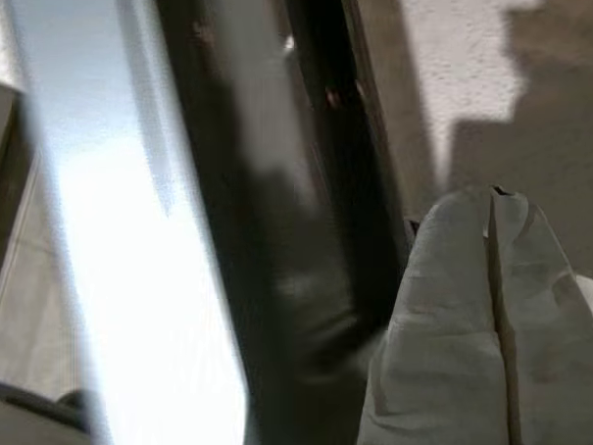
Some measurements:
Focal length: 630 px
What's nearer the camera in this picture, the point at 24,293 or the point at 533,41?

The closer one is the point at 533,41.

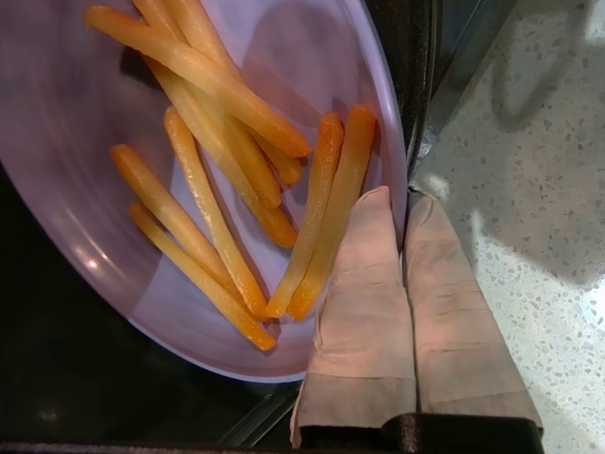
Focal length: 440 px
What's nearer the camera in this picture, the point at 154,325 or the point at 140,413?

The closer one is the point at 154,325.

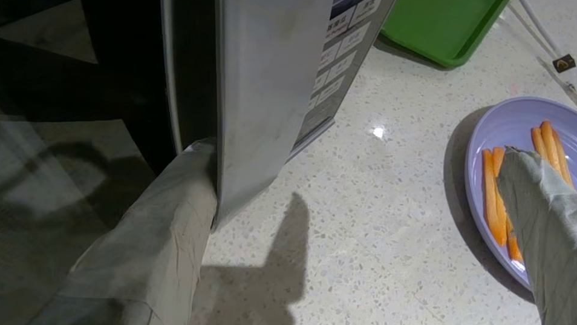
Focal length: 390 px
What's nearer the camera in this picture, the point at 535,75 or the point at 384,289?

The closer one is the point at 384,289.

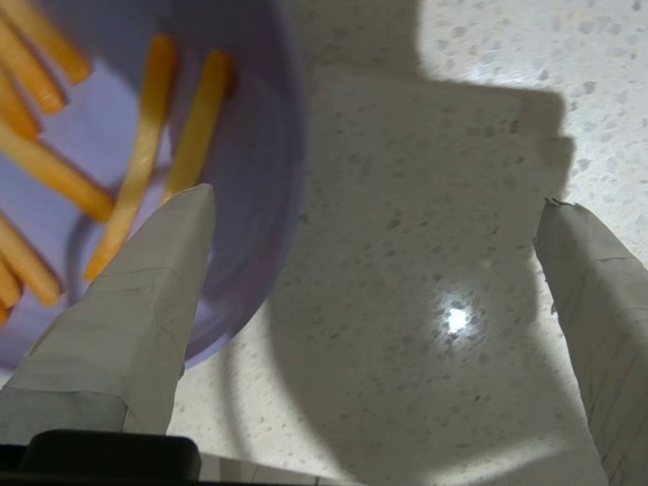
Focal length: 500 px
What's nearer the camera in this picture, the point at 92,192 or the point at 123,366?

The closer one is the point at 123,366.

